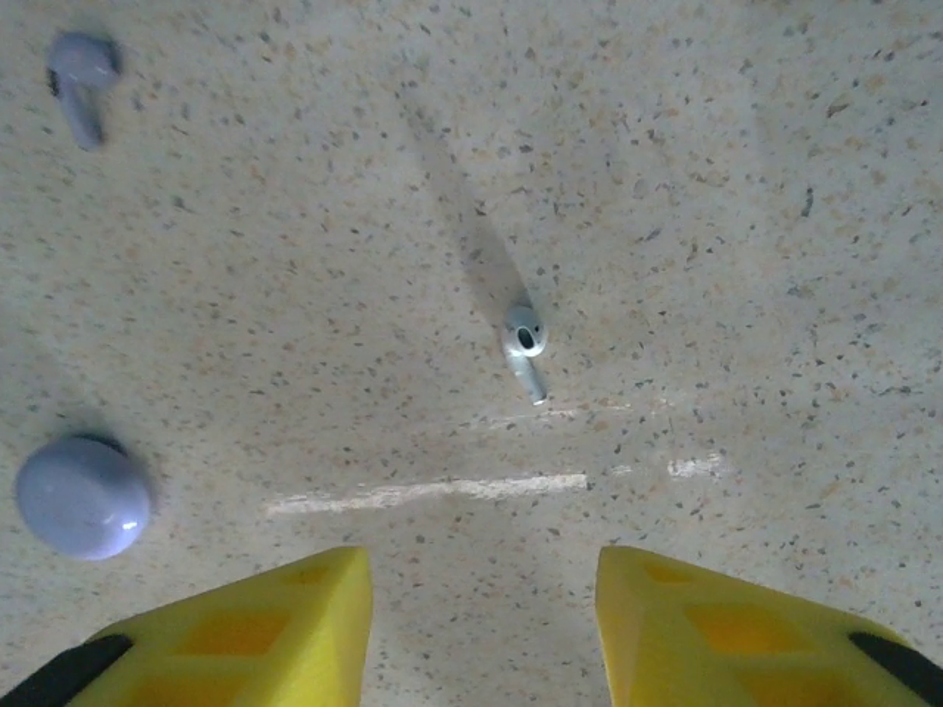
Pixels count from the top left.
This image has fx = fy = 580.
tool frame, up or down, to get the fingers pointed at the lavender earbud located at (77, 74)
You'd move up.

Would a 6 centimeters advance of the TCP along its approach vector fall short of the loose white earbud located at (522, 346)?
Yes

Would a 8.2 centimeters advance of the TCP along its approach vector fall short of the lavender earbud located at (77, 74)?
Yes

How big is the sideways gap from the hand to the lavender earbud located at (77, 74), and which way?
Just about 11.8 centimeters left.

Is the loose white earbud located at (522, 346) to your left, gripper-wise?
No

